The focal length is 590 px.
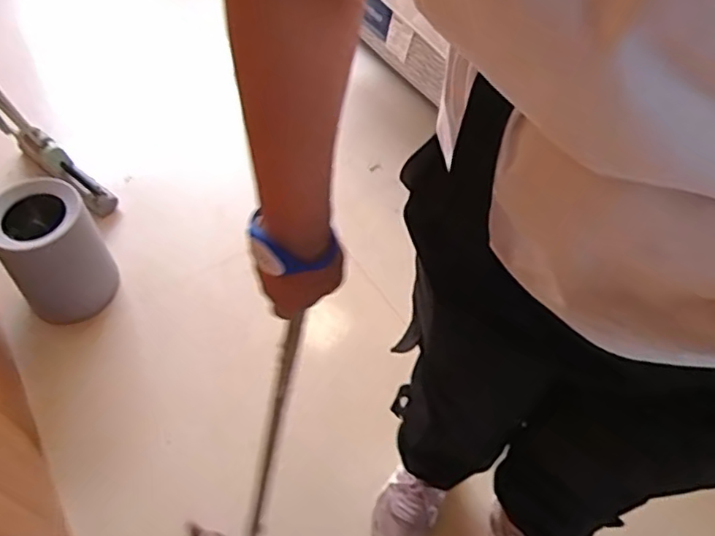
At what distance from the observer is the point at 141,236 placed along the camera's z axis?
1.393 meters

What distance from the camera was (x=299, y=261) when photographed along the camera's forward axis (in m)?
0.458

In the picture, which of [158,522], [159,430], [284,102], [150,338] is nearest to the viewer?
[284,102]

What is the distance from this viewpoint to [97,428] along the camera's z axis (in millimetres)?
1106

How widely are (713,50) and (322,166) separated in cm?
27.9

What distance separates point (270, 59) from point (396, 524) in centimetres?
87.2

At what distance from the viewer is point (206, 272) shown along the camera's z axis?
1.359 meters

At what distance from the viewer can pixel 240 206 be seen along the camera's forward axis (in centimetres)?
152.8

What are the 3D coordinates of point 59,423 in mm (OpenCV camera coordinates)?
(-572, 299, 1083)

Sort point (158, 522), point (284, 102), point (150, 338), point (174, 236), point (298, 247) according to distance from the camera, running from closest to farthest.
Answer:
1. point (284, 102)
2. point (298, 247)
3. point (158, 522)
4. point (150, 338)
5. point (174, 236)

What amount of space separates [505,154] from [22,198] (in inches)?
43.69

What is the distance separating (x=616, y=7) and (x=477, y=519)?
1003 mm

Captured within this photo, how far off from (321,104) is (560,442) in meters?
0.482

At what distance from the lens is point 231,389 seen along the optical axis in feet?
3.996

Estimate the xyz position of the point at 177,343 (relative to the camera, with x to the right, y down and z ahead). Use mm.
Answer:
(-396, 165, 1256)

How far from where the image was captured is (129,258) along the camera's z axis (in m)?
1.349

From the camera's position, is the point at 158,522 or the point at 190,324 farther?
the point at 190,324

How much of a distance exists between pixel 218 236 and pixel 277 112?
42.85 inches

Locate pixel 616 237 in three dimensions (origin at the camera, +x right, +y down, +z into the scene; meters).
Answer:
(0.129, -0.015, 0.304)

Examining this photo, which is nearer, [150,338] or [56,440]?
[56,440]

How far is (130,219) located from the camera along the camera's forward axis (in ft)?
4.576

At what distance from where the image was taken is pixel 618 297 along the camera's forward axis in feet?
1.112

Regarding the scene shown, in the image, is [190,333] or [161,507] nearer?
[161,507]
